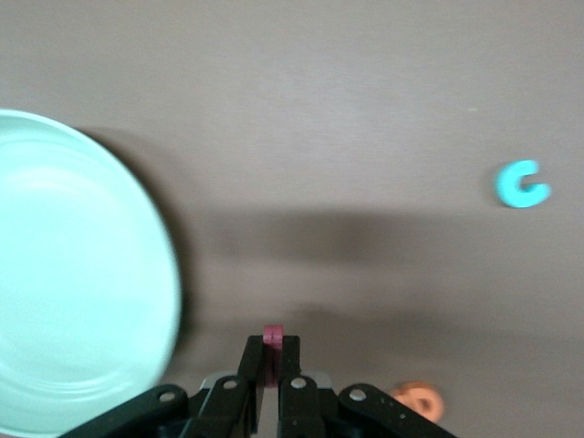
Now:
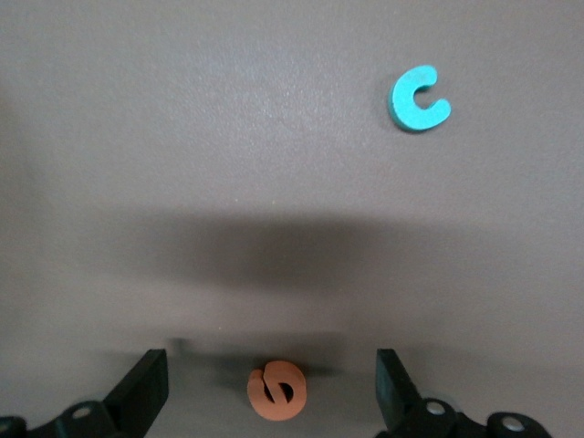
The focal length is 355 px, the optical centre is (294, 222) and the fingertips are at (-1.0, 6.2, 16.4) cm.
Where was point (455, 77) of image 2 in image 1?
[552, 165]
